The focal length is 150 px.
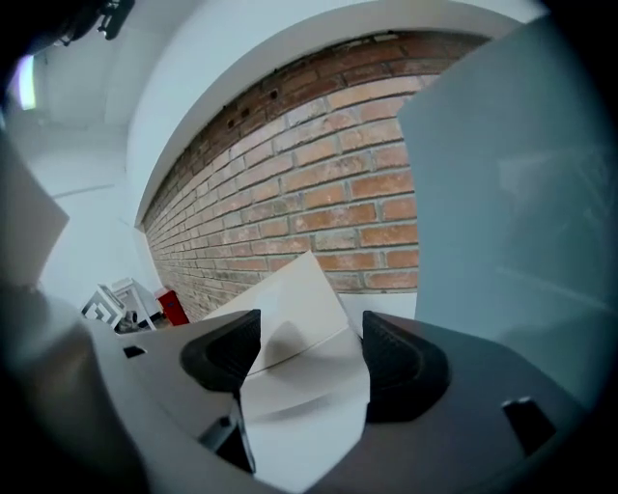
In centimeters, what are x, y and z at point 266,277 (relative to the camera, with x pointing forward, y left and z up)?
(51.6, 16.0, -12.7)

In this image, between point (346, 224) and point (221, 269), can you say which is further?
point (221, 269)

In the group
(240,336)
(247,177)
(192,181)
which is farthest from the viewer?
(192,181)

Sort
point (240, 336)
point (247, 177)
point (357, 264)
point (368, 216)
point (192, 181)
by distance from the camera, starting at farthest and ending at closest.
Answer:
point (192, 181) → point (247, 177) → point (357, 264) → point (368, 216) → point (240, 336)

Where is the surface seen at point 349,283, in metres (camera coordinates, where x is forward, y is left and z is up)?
(0.393, -0.111, -0.113)

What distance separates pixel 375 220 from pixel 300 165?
23.6 centimetres

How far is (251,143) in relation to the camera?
0.394 meters

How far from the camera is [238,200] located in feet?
1.560

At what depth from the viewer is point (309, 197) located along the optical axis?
0.372 meters

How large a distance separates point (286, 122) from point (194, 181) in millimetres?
543

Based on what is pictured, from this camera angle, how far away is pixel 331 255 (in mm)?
391

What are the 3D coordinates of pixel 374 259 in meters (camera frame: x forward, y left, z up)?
(0.348, -0.163, -0.040)

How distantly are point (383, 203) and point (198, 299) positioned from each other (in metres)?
1.292

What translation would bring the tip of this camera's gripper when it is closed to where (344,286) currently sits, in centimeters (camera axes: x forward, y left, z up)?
(29.5, -10.6, -7.0)

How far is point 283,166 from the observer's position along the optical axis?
0.376m

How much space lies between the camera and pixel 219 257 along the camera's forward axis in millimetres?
613

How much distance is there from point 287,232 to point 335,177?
0.205 metres

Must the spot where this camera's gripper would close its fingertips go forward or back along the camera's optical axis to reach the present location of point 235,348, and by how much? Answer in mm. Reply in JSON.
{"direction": "back", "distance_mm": 46}

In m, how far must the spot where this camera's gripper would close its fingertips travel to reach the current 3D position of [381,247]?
0.295

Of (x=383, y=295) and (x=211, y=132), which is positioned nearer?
(x=383, y=295)

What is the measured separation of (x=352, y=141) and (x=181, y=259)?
1.237 meters

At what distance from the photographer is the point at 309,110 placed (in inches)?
11.91

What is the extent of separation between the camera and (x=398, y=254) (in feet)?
1.053

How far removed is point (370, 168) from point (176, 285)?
5.831 ft

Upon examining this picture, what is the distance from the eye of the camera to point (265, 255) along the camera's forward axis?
0.490 meters

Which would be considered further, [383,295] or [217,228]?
[217,228]

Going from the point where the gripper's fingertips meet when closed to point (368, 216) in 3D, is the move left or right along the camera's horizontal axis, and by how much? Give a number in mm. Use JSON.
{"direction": "right", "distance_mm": 147}
